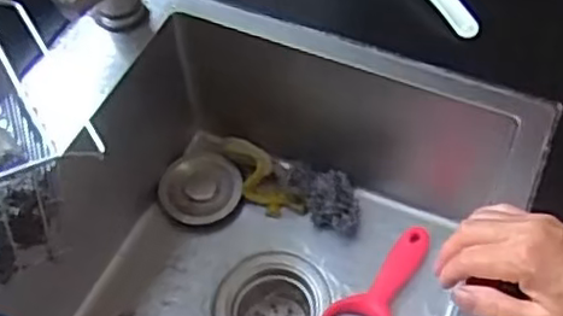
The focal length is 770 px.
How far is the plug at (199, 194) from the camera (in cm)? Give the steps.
Endpoints: (157, 189), (242, 189)
Real span ≈ 8.7 cm
Span in pixels = 242 - 157 = 85 px
Depth = focal length * real span / span in pixels = 770 * 8.7 / 85 = 78.8 cm
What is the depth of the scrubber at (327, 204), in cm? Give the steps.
Endpoints: (287, 164), (354, 237)
Real span ≈ 9.8 cm
Span in pixels = sqrt((354 - 287)^2 + (237 - 164)^2) = 99 px
Depth = focal length * real span / span in pixels = 770 * 9.8 / 99 = 76.2 cm
